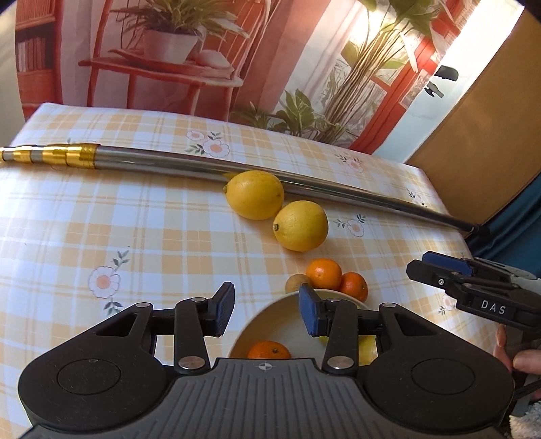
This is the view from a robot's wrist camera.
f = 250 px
camera-to-spot at <182, 122> distance	14.0 in
the spot at <159, 97> distance to camera	23.0 in
additional distance the spot at <452, 318> beyond the spot at <61, 317>	6.7 in
